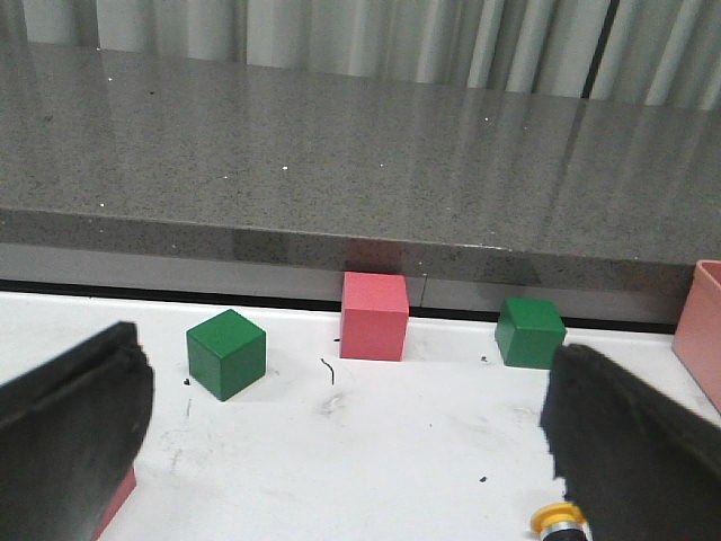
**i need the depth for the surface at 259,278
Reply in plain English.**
Its depth is about 57.1 centimetres.

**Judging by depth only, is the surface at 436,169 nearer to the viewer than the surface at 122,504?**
no

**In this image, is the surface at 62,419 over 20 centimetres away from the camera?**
no

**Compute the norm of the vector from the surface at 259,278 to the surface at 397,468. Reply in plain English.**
Roughly 23.8 centimetres.

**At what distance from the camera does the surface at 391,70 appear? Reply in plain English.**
Depth: 113.4 centimetres.

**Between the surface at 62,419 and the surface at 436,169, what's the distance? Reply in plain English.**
Roughly 66.1 centimetres.

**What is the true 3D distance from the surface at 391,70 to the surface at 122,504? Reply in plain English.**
Roughly 95.1 centimetres in a straight line.

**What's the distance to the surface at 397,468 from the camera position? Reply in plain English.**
42.9 centimetres.

